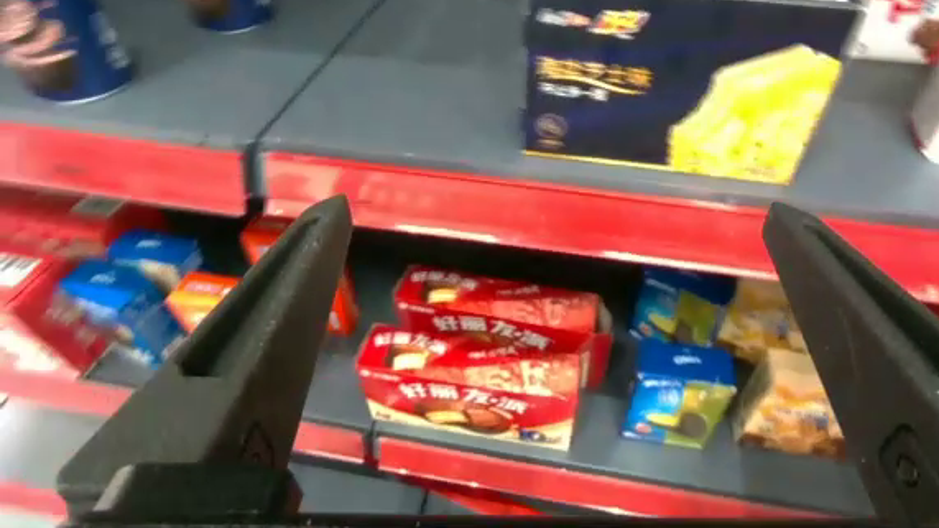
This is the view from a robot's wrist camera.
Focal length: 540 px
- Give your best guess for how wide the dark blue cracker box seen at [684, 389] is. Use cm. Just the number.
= 8.2
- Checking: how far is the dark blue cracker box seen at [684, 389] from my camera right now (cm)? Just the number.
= 46.9
